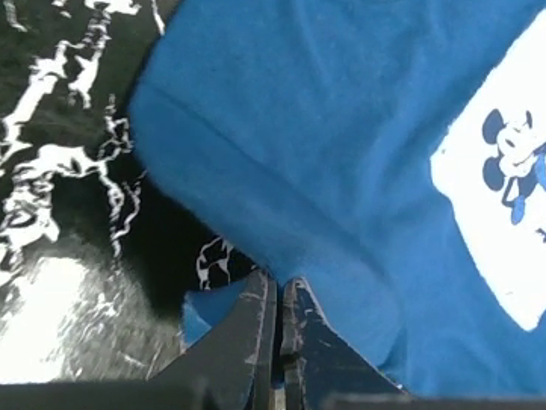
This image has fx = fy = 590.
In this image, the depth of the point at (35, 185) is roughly 25.8 centimeters.
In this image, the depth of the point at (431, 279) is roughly 38.0 centimeters.
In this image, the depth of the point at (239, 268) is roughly 31.2 centimeters.
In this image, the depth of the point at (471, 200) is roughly 40.0 centimeters.
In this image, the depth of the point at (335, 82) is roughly 33.9 centimeters.
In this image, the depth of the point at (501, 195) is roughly 41.8 centimeters.
